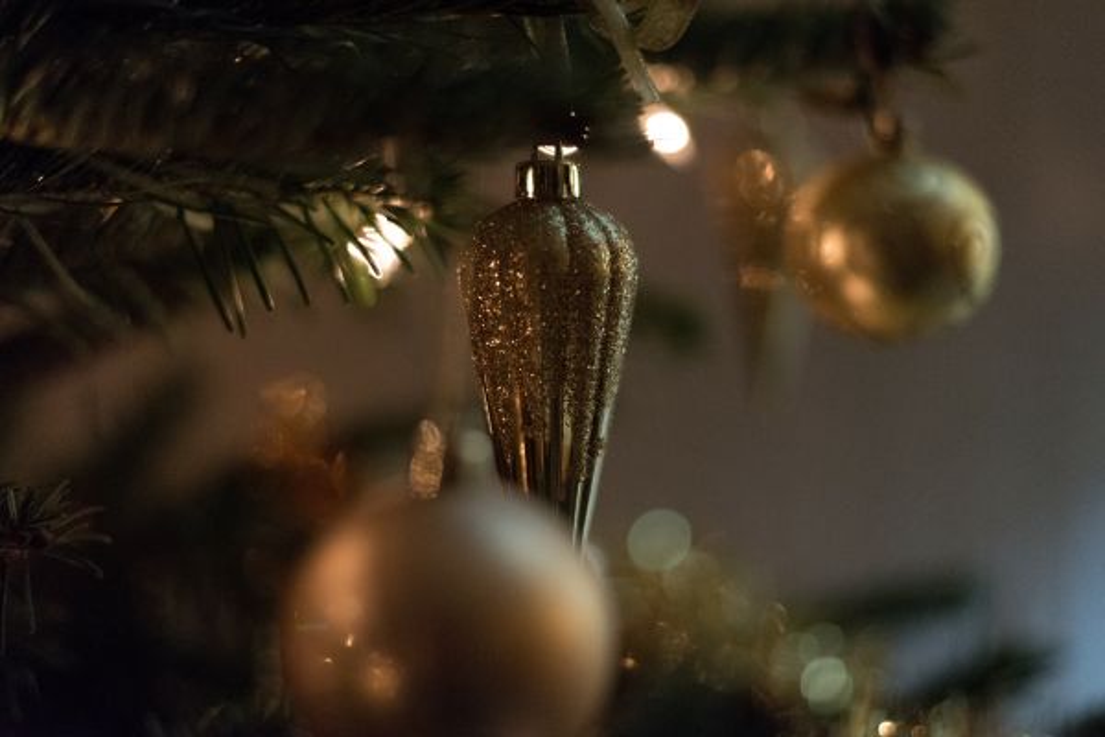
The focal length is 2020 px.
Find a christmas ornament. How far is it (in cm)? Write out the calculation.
Pixel: (549, 332)
Endpoints: (546, 159), (579, 542)
Span in pixels = sqrt((579 - 546)**2 + (542 - 159)**2) = 384 px
True span ~ 8.5 cm
Depth = focal length * true span / span in pixels = 2020 * 8.5 / 384 = 44.7 cm
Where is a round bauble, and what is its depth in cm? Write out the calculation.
Pixel: (892, 245)
Endpoints: (787, 240), (999, 251)
Span in pixels = sqrt((999 - 787)**2 + (251 - 240)**2) = 212 px
True span ~ 6.5 cm
Depth = focal length * true span / span in pixels = 2020 * 6.5 / 212 = 61.9 cm
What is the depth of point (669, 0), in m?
0.442
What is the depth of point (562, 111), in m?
0.432
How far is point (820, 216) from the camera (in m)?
0.630
